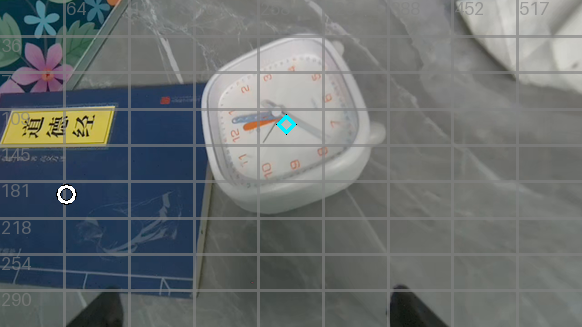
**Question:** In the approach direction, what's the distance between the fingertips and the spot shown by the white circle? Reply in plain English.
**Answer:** 4.2 inches or so.

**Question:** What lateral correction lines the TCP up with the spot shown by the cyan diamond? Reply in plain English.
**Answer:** Something like 0.6 inches right.

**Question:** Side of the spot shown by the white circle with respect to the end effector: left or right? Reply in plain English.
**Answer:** Looks like left.

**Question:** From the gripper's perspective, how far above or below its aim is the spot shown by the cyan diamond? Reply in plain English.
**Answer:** Shift 0.5 inches up to line up.

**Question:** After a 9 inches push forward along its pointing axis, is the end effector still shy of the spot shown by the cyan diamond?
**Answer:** no

